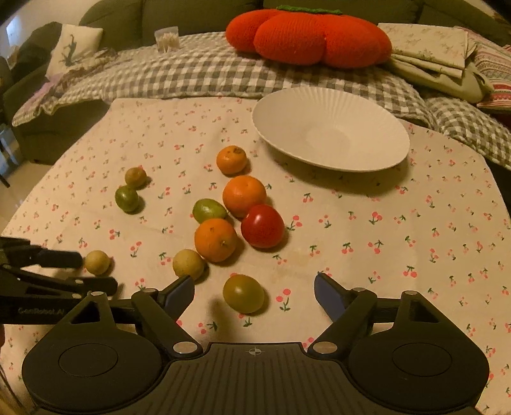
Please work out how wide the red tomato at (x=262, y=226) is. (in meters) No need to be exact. 0.04
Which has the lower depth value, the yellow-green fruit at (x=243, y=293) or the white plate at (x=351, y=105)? yellow-green fruit
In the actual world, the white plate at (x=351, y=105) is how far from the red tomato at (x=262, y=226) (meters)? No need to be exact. 0.27
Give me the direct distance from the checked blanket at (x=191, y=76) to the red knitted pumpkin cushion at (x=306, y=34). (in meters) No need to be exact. 0.24
